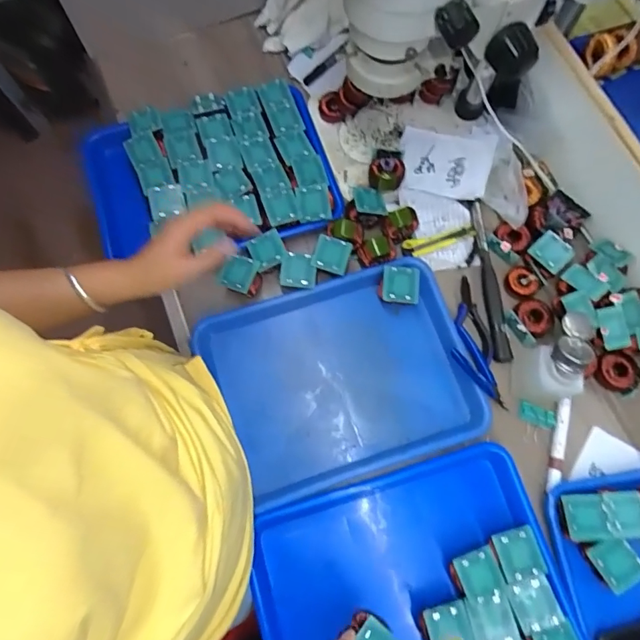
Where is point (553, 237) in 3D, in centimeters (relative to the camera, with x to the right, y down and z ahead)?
(31.7, -11.2, 61.3)

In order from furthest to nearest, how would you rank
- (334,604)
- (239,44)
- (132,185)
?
(239,44)
(132,185)
(334,604)

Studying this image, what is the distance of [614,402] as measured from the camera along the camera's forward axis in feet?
1.909

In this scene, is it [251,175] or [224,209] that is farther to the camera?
[251,175]

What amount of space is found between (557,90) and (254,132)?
0.419 m

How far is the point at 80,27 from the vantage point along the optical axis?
0.707m

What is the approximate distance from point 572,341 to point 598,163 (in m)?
0.258

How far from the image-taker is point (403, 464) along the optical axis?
1.826 ft

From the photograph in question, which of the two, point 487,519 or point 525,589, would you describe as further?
point 487,519

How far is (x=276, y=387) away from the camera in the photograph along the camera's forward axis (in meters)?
0.589

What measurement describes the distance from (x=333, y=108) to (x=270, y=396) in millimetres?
422

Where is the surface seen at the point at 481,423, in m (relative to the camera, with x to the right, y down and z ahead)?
(0.198, 0.127, 0.556)

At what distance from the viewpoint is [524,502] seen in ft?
1.724

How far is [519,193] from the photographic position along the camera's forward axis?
2.032ft

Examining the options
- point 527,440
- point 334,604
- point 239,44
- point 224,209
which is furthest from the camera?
point 239,44

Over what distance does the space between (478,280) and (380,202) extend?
6.87 inches

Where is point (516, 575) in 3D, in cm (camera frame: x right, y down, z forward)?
(21.1, 27.5, 48.6)

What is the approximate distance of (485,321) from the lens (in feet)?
1.999

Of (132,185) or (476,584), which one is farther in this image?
(132,185)

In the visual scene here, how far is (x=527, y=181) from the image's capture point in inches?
25.92

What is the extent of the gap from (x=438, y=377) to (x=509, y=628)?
0.908 feet

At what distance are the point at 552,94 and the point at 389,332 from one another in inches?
15.72

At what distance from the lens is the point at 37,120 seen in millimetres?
1565
